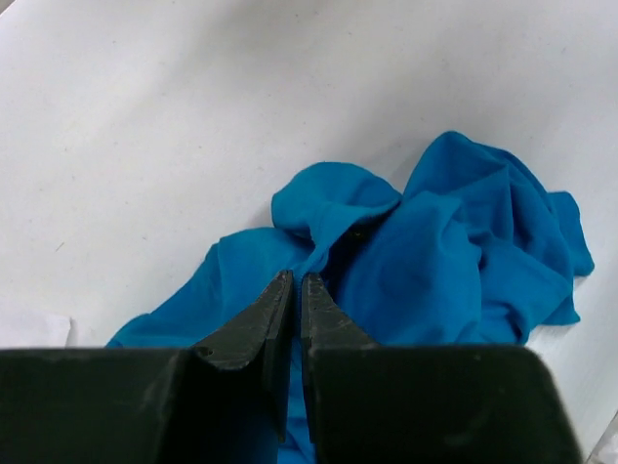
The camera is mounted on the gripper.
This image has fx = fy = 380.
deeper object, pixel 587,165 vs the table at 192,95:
table at 192,95
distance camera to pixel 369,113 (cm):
35
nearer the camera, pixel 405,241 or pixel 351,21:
pixel 405,241
